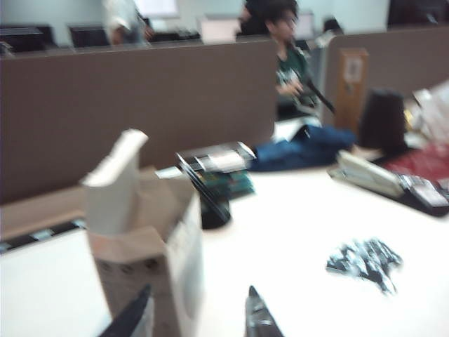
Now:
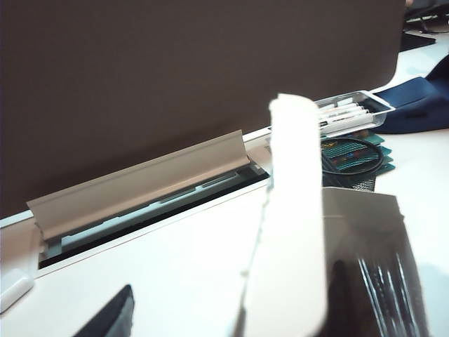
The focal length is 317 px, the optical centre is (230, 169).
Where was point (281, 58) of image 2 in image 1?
[187, 118]
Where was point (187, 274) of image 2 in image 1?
hidden
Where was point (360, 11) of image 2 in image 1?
[243, 92]
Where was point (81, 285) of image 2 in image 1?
[16, 266]
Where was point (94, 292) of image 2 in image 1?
[26, 269]
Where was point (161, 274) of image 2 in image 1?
[78, 257]
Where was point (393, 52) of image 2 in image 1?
[271, 120]
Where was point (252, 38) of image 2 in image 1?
[164, 103]
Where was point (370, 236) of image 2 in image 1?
[184, 200]
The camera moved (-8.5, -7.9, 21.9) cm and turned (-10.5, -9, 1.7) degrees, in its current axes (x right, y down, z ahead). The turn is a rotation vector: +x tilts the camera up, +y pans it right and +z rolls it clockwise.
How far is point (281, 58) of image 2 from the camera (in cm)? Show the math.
Same point in image 1: (187, 118)
Lens distortion: small
Corrected for the turn = (187, 118) rotated by (10.5, 9, -1.7) degrees = (234, 57)
Shift in x = 234 - 281 = -47 px
Pixels from centre = 234 - 230 = 4 px
Depth = (focal length × move right - pixels from centre × move ahead) / shift = (317 × (-8.5) - 4 × 21.9) / (-47) = (-2694.5 - 87.6) / (-47) = -2782.1 / (-47) = 59.2 cm
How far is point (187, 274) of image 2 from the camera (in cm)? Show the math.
Same point in image 1: hidden, so can't triangulate
Depth ≈ 39.8 cm
